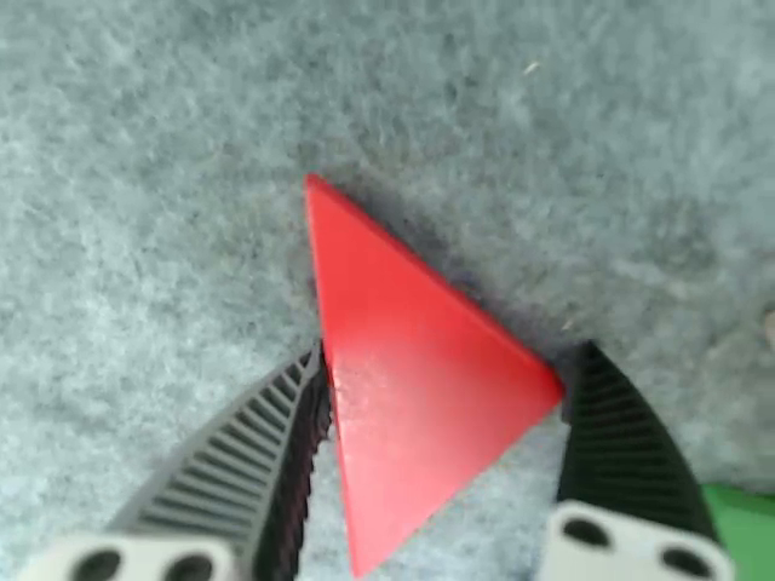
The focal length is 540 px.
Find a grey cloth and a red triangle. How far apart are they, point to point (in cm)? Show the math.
Grey cloth: at (569, 151), depth ≈ 9.9 cm
Red triangle: at (437, 390), depth ≈ 11.0 cm
Difference across the image ≈ 5.1 cm
Depth difference = 11.0 - 9.9 = 1.1 cm
Distance = sqrt(difference across the image^2 + depth difference^2) = sqrt(5.1^2 + 1.1^2) = 5.2 cm
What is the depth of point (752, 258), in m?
0.108
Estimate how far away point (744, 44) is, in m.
0.092
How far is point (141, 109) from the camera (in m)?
0.096
